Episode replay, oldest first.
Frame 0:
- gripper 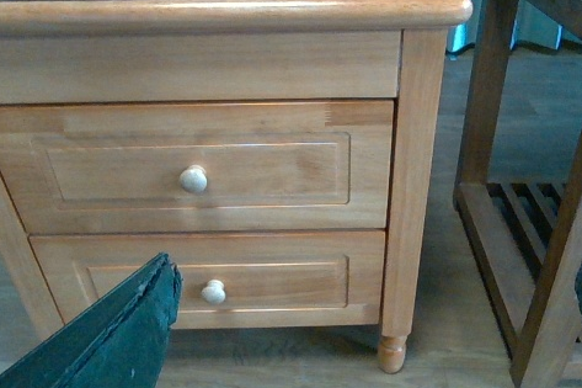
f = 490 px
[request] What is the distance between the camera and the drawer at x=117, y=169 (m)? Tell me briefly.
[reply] It's 0.461 metres away.
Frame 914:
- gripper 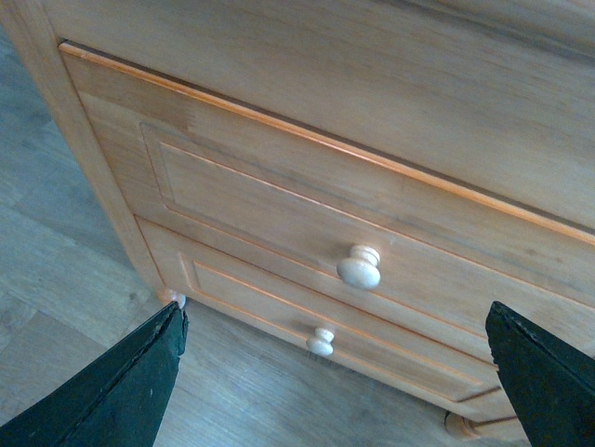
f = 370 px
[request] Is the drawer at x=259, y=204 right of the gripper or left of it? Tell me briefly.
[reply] I'm going with left.
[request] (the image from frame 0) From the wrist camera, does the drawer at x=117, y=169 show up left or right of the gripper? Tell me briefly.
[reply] Going by the photo, left.
